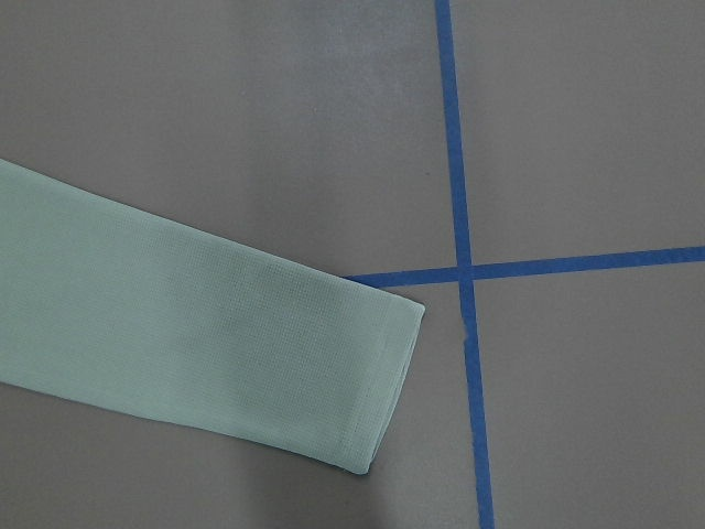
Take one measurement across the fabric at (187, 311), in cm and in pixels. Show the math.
Physical span ≈ 13.7 cm
Edge pixels: (151, 418), (213, 236)
Span in the image = √((213 − 151)² + (418 − 236)²) = 192 px
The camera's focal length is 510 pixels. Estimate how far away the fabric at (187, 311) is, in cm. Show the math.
Depth = focal length × physical span / span in the image = 510 × 13.7 / 192 = 36.4 cm
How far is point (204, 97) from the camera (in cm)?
37.1
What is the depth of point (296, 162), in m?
0.364
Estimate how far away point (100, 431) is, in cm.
36.7
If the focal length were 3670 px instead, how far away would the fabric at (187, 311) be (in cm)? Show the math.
Depth = focal length × physical span / span in the image = 3670 × 13.7 / 192 = 261.9 cm
